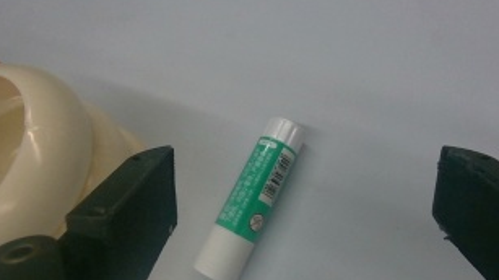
Prompt: Measure the glue stick for me, longest side. I need it in centimeters.
Response: 9.3 cm

Prompt: the glue stick, width
I need it in centimeters.
Response: 2.3 cm

Prompt: Next, the distance between the glue stick located at <246, 214> and the barcode located at <277, 178>. I need it in centimeters.
Response: 2.6 cm

